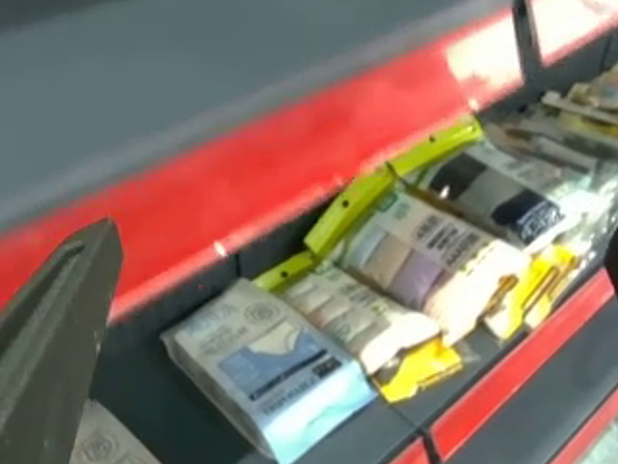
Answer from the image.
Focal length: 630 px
Relative to the camera, the point at column 193, row 441 sits at a depth of 613 millimetres.
Relative to the camera, the point at column 4, row 151 sits at a depth of 234 millimetres.
Relative to the camera, the point at column 370, row 268 sits at a depth of 757 millimetres.
